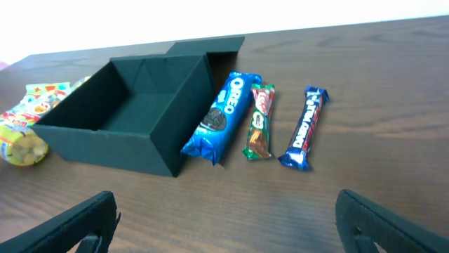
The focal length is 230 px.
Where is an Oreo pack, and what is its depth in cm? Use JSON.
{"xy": [205, 146], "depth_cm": 27.4}
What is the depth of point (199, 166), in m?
0.299
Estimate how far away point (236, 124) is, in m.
0.315
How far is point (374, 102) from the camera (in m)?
0.317
